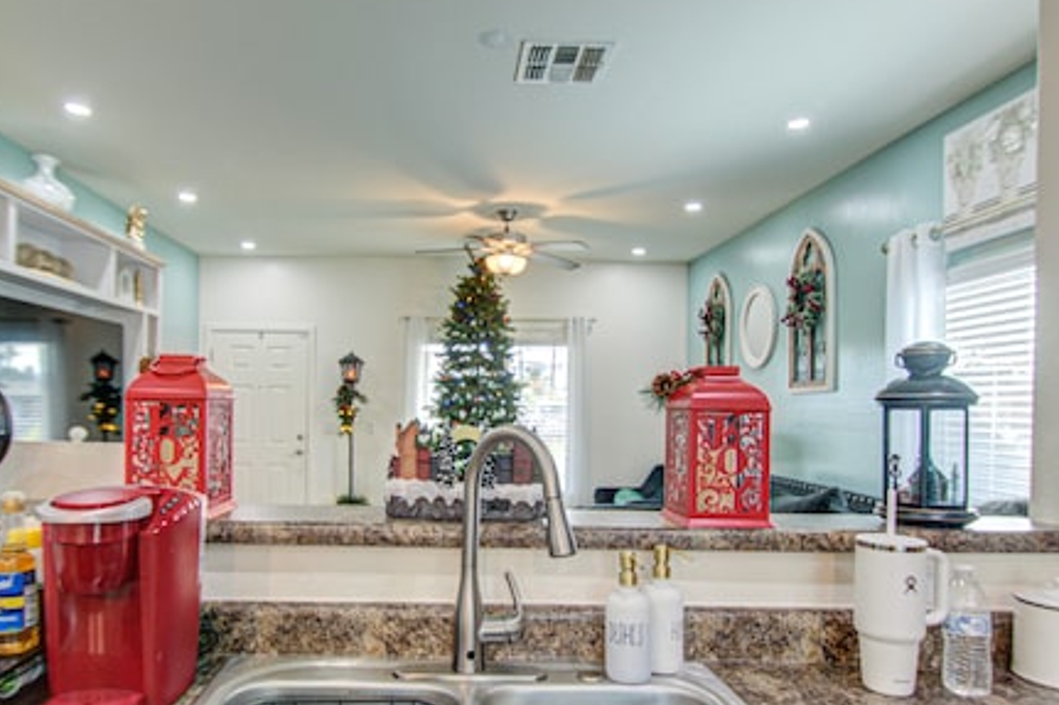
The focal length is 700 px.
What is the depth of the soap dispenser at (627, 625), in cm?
103.6
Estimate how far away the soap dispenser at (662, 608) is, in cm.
105.8
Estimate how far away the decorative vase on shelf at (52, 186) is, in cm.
352.0
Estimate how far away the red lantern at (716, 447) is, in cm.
119.8
